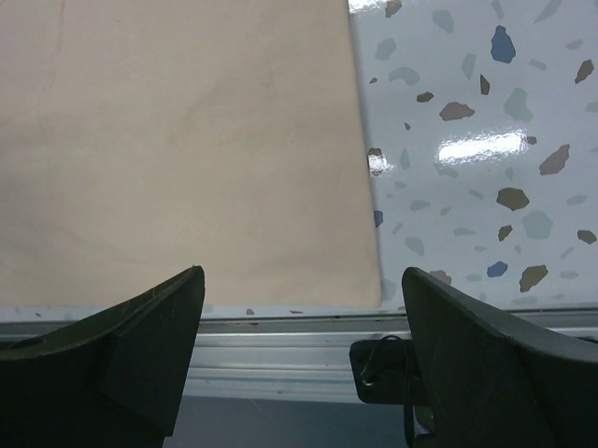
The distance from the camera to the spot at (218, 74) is 26.5 cm.
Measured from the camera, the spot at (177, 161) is 30.3 cm away.
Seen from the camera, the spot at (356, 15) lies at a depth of 23.0 cm.
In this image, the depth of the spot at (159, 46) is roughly 26.6 cm.
